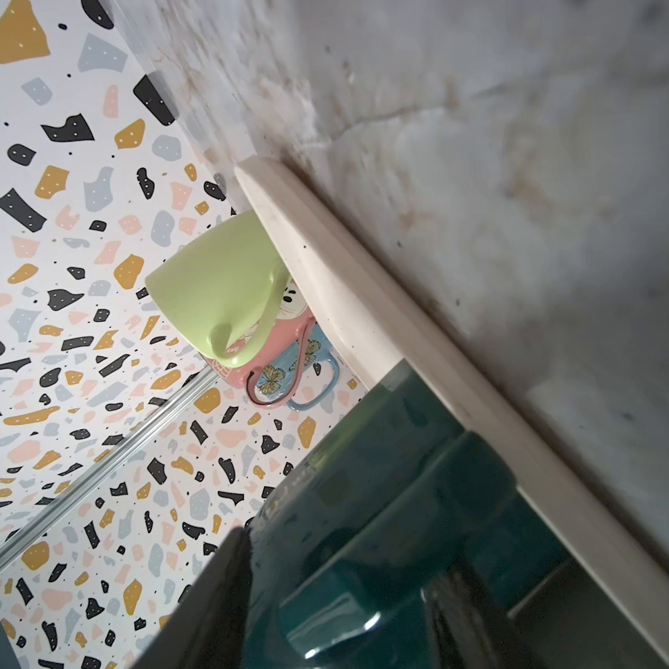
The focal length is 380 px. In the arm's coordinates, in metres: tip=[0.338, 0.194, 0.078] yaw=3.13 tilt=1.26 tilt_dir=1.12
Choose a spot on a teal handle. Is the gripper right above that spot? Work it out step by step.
Teal handle: pixel (365, 578)
Spot straight below the gripper: (477, 423)
Offset right in the image ~ 0.004 m
Offset up in the image ~ 0.015 m (as if seen from straight overhead; perspective puts the point's pixel below the landing spot)
Image right, in the arm's axes = (cos(yaw), sin(yaw)) = (cos(3.13), sin(3.13)) = (-1.000, 0.012)
Image up, in the arm's axes = (-sin(yaw), cos(yaw)) = (-0.012, -1.000)
Move = offset right * image right + offset up * image up = 0.004 * (-1.000, 0.012) + 0.015 * (-0.012, -1.000) = (-0.004, -0.015) m
Goal = tip + move = (0.338, 0.194) + (-0.004, -0.015) = (0.334, 0.179) m
Distance to move = sqrt((-0.004)**2 + (-0.015)**2) = 0.016 m
Lined up (within 0.02 m)? 0.016 < 0.02, so yes
